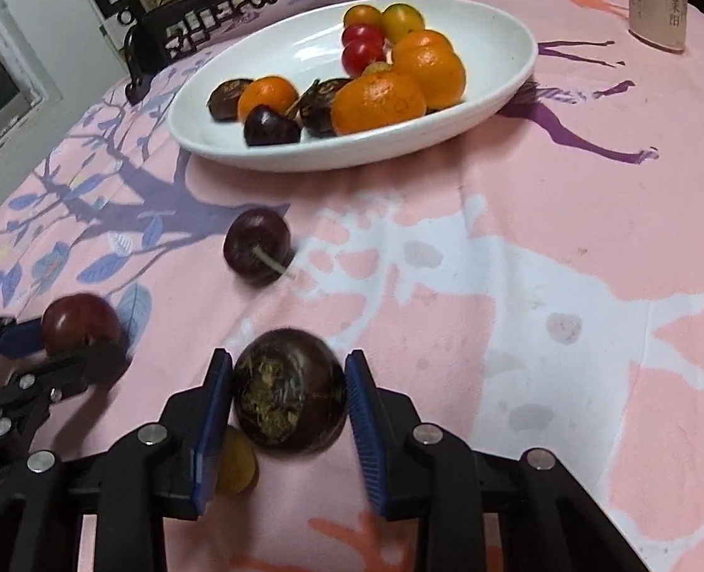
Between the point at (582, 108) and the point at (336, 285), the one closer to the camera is the point at (336, 285).
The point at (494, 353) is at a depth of 4.9 inches.
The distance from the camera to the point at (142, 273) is 7.4 inches.
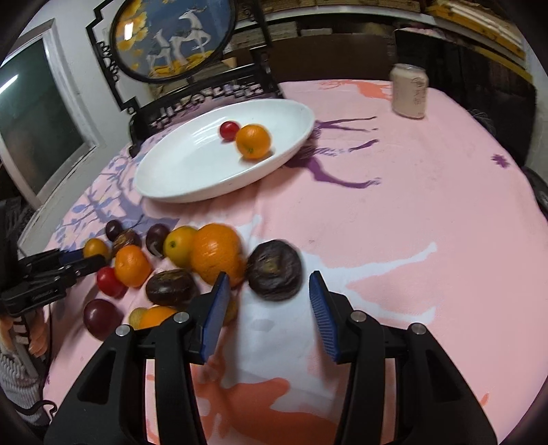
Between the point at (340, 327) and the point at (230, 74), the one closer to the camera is the point at (340, 327).
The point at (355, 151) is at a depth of 8.7 inches.
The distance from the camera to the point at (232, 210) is 7.9 inches.
